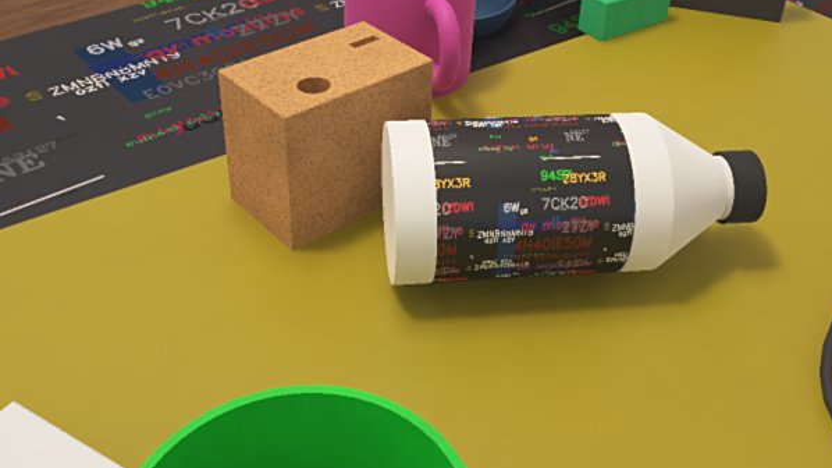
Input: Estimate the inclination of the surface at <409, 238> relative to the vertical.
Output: around 12 deg
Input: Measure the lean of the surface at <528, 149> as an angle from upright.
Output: around 70 deg
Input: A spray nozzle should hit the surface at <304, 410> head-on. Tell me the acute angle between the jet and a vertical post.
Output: around 89 deg
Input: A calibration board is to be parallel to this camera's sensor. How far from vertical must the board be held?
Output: around 39 deg
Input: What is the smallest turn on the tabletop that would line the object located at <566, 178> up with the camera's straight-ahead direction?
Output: around 83 deg
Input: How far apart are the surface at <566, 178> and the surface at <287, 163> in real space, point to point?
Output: around 108 millimetres
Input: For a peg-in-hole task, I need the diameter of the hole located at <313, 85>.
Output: around 14 millimetres
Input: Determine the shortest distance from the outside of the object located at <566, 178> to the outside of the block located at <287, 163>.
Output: around 6 millimetres
